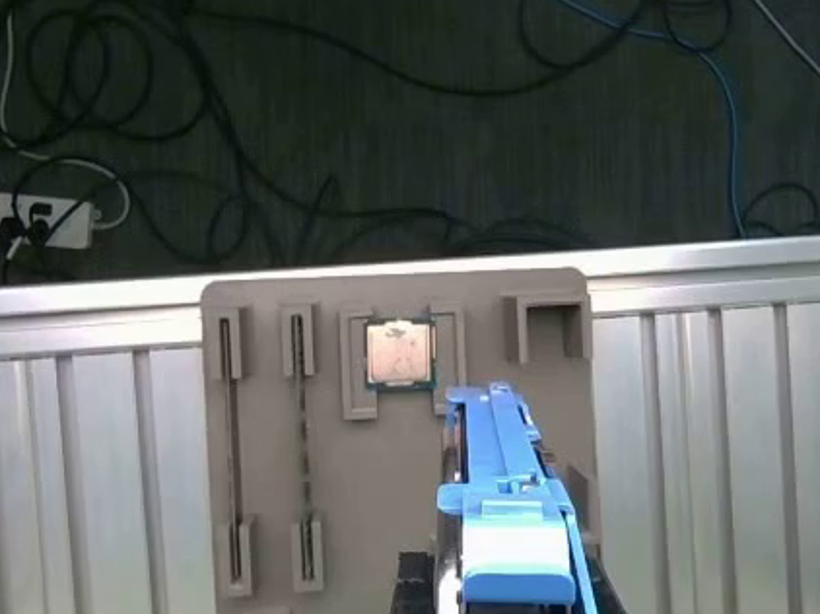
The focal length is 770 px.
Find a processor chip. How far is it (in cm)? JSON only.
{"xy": [397, 346], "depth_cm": 40.4}
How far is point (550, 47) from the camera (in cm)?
126.9
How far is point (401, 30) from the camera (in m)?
1.242
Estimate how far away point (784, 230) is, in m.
1.316
